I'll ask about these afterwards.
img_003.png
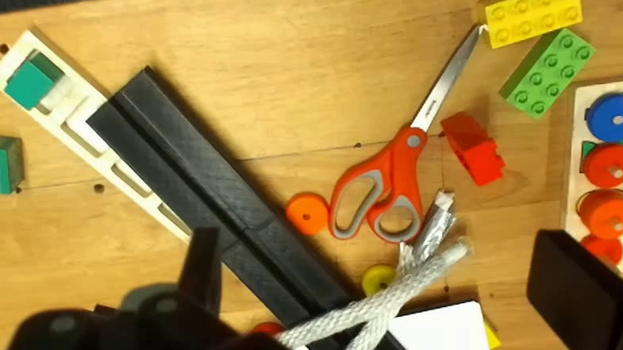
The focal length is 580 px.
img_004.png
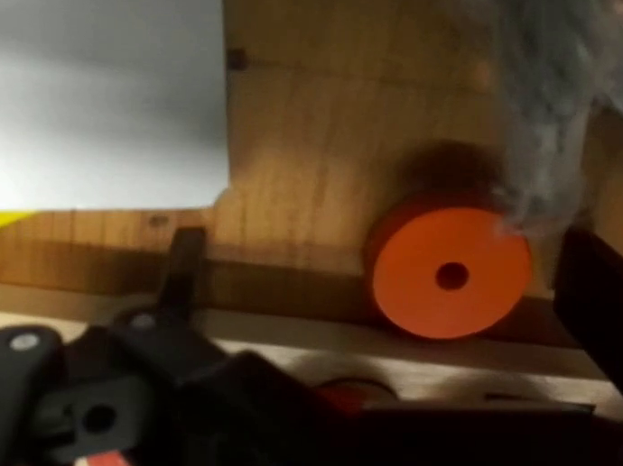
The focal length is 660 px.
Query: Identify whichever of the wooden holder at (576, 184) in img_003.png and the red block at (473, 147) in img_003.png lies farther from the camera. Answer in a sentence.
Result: It's the wooden holder.
